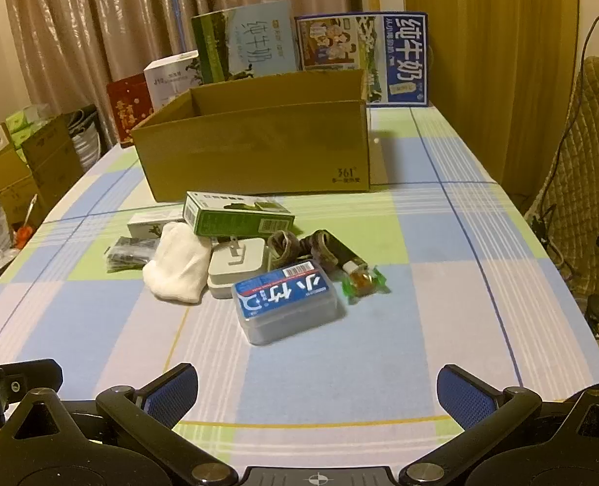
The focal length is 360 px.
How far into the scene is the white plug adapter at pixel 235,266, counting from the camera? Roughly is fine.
35cm.
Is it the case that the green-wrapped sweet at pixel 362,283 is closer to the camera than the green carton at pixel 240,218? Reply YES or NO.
YES.
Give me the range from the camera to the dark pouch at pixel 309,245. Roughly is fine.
35cm.
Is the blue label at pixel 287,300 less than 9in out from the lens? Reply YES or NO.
NO.
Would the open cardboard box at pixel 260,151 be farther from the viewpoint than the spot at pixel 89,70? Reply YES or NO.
NO.
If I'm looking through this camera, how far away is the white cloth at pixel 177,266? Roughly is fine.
37cm.
